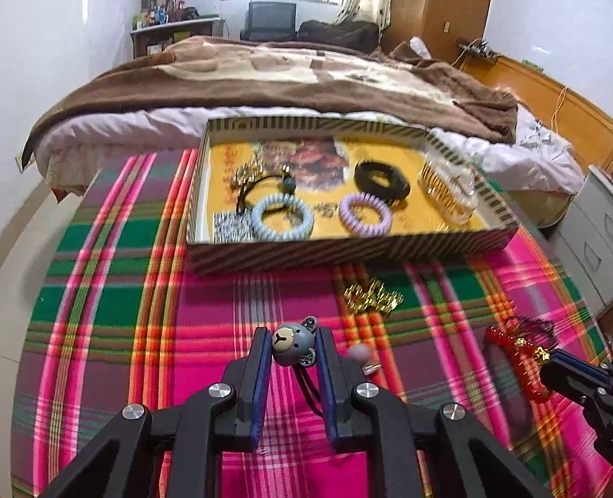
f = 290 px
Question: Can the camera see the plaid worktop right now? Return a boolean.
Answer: True

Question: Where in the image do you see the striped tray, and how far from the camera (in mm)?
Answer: 345,257, 216 millimeters

